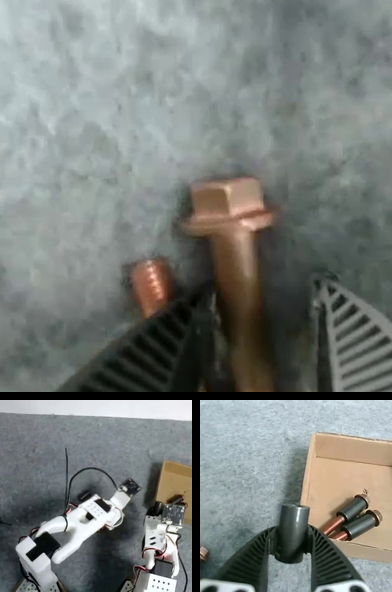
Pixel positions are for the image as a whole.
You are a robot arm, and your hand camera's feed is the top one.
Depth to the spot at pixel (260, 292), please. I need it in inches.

Approximately 5 inches

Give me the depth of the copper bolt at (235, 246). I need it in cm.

Approximately 11 centimeters

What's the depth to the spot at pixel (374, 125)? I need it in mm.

Approximately 114 millimeters

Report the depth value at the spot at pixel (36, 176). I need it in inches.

Approximately 5 inches

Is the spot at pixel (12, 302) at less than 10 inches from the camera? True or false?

True

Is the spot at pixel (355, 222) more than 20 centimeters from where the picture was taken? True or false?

False

